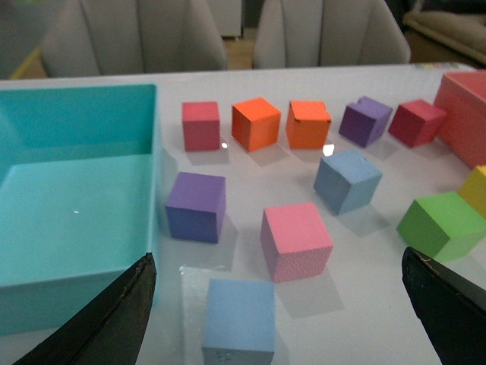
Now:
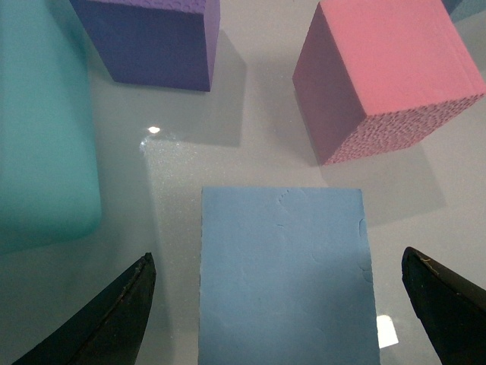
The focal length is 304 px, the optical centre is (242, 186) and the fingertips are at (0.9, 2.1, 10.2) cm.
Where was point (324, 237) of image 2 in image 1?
[256, 300]
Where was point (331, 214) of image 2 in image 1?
[260, 291]
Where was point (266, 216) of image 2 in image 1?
[234, 290]
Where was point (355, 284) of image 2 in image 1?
[267, 318]
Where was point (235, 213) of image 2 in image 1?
[222, 288]
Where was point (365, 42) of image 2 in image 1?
[281, 224]
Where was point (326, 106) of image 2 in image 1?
[269, 250]
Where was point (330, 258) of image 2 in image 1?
[258, 308]
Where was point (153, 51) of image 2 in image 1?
[193, 225]
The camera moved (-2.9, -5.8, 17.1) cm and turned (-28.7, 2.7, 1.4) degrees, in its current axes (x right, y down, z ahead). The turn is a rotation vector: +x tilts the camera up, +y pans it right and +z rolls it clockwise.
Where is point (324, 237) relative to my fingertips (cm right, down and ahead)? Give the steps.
In image 1: (256, 300)
Lens distortion: small
With the camera's turn undone = (256, 300) rotated by (28.7, -2.7, -1.4) degrees = (242, 142)
Parallax in y = 142 − 237 = -95 px
Pixels from centre = 142 − 186 = -44 px
Depth = (focal length × move down − pixels from centre × move ahead) / parallax = (304 × (-5.8) − (-44) × 17.1) / (-95) = (-1763.2 − (-752.4)) / (-95) = -1010.8 / (-95) = 10.6 cm
Right of the camera = (x − centre x) × depth / focal length = (324 − 242) × 10.6 / 304 = 2.9 cm
Down from the camera = (y − centre y) × depth / focal length = (237 − 186) × 10.6 / 304 = 1.8 cm
Offset = (right, down, depth) − fingertips = (2.9, 1.8, 10.6) − (0.9, 2.1, 10.2) = (2.0, -0.3, 0.4) cm
Between the fingers? maybe
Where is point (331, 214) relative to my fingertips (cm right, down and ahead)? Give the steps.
In image 1: (260, 291)
Lens distortion: small
With the camera's turn undone = (260, 291) rotated by (28.7, -2.7, -1.4) degrees = (246, 134)
Parallax in x = 246 − 331 = -85 px
Pixels from centre = 246 − 242 = 4 px
Depth = (focal length × move right − pixels from centre × move ahead) / parallax = (304 × (-2.9) − 4 × 17.1) / (-85) = (-881.6 − 68.4) / (-85) = -950 / (-85) = 11.2 cm
Right of the camera = (x − centre x) × depth / focal length = (331 − 242) × 11.2 / 304 = 3.3 cm
Down from the camera = (y − centre y) × depth / focal length = (214 − 186) × 11.2 / 304 = 1.0 cm
Offset = (right, down, depth) − fingertips = (3.3, 1.0, 11.2) − (0.9, 2.1, 10.2) = (2.4, -1.1, 1.0) cm
Between the fingers? maybe
